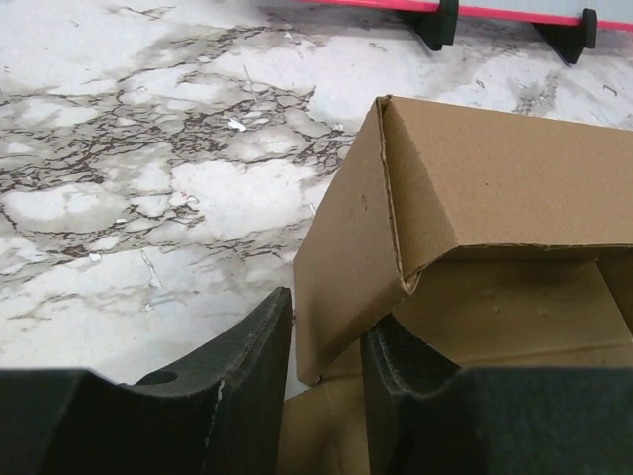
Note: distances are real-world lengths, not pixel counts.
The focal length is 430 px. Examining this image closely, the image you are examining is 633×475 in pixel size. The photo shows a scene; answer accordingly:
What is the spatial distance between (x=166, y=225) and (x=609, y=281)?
0.221 metres

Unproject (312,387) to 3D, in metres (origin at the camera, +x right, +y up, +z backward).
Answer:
(-0.001, -0.054, -0.153)

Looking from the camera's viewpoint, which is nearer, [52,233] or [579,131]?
[579,131]

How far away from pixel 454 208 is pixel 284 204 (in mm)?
118

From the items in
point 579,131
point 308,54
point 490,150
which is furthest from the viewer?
point 308,54

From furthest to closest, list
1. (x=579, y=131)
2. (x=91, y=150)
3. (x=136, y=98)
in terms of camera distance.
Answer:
(x=136, y=98) → (x=91, y=150) → (x=579, y=131)

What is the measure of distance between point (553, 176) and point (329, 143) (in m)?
0.135

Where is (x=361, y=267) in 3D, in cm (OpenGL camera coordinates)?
(1.2, -0.8, -11.0)

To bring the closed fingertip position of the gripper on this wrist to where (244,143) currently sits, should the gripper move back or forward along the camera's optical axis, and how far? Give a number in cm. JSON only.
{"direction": "forward", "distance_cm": 5.9}

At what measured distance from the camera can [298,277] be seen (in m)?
0.169

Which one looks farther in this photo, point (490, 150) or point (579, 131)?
point (579, 131)

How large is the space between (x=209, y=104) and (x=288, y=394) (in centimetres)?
14.2

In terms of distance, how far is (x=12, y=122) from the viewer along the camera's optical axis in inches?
7.08

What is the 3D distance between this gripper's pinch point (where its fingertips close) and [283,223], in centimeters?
5.2

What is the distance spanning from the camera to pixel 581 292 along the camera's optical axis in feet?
0.696

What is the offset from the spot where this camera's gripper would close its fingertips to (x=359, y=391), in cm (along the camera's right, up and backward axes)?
(1.3, -3.5, -0.3)

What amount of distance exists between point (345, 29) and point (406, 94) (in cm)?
6.3

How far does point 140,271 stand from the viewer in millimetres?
162

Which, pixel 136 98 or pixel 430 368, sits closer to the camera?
pixel 430 368

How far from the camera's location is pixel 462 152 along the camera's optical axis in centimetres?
10.0

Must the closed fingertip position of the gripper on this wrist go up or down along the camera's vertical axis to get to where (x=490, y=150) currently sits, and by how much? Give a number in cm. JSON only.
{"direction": "up", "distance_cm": 4.2}

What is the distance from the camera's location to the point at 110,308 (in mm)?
153

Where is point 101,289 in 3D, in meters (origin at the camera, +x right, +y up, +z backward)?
(-0.075, -0.018, -0.155)

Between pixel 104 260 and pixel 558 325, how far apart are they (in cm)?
20.1

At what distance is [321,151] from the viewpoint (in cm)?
21.9

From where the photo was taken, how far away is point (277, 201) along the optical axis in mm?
196

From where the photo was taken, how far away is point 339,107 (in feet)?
0.791
